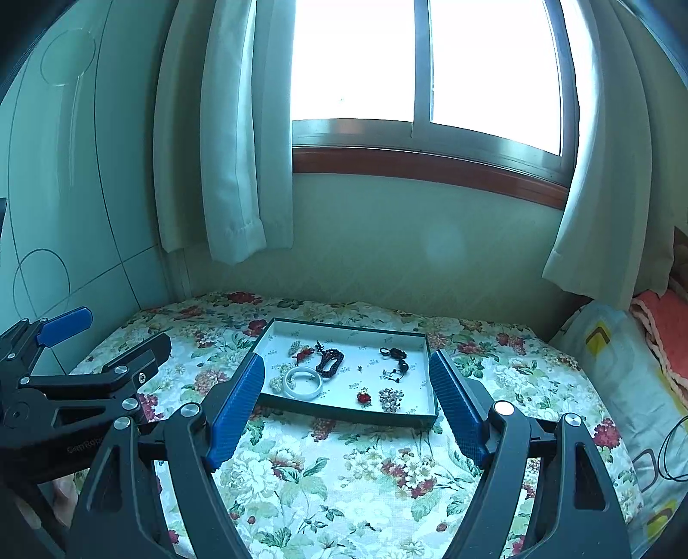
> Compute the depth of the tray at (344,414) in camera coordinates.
35.7 centimetres
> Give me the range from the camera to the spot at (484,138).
62.3 centimetres
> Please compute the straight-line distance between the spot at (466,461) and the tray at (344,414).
19.9 centimetres
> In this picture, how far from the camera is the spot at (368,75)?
61.0 centimetres
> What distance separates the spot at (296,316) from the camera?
66.2 centimetres
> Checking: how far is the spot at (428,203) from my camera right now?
64.0 centimetres
